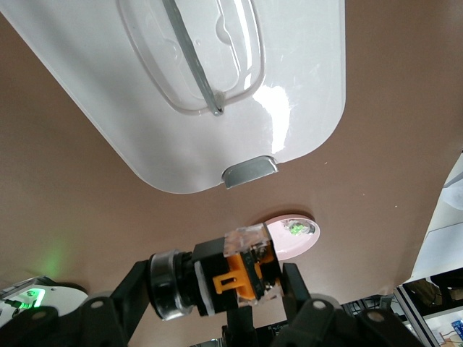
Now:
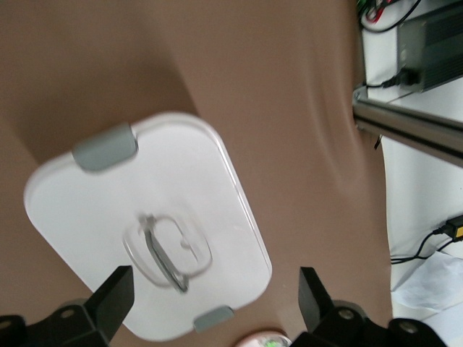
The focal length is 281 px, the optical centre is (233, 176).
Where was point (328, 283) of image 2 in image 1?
[379, 167]
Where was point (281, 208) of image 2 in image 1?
[352, 47]
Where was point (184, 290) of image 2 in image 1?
[218, 108]
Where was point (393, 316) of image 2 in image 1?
[435, 217]
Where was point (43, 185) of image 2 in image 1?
out of view
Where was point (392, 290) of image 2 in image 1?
[445, 186]
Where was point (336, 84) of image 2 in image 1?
out of view
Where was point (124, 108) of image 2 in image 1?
out of view
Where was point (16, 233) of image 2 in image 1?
out of view
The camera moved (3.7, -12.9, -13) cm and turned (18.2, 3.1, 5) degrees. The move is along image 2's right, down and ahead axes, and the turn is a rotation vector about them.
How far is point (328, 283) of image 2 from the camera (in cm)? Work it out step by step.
Match in image 1: (379, 167)
Lens distortion: small
Without the rotation = (379, 167) rotated by (-18.2, -3.1, -5) degrees = (367, 245)
Shift in x = 367 − 328 = 39 px
Pixels from centre = 367 − 233 = 134 px
Depth = (focal length × move right − pixels from centre × move ahead) ÷ shift = (281 × 3.7 − 134 × (-13)) ÷ 39 = (1039.7 − (-1742)) ÷ 39 = 2781.7 ÷ 39 = 71.3 cm
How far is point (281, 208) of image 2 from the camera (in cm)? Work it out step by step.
Match in image 1: (352, 47)
Lens distortion: small
Without the rotation = (352, 47) rotated by (-18.2, -3.1, -5) degrees = (318, 138)
Shift in y = 138 − 208 = -70 px
Pixels from centre = 138 − 176 = -38 px
Depth = (focal length × move down − pixels from centre × move ahead) ÷ shift = (281 × (-12.9) − (-38) × (-13)) ÷ (-70) = (-3624.9 − 494) ÷ (-70) = -4118.9 ÷ (-70) = 58.8 cm
